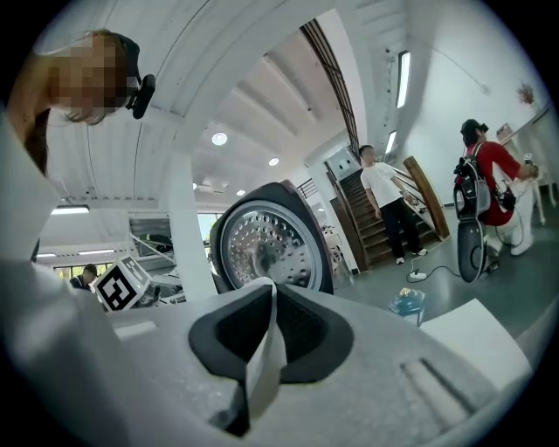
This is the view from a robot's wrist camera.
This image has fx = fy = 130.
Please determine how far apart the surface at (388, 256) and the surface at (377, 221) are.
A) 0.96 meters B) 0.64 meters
A
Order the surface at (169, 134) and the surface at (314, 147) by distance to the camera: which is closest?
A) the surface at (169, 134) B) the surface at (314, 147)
A
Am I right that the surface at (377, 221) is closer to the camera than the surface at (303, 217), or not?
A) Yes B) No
B
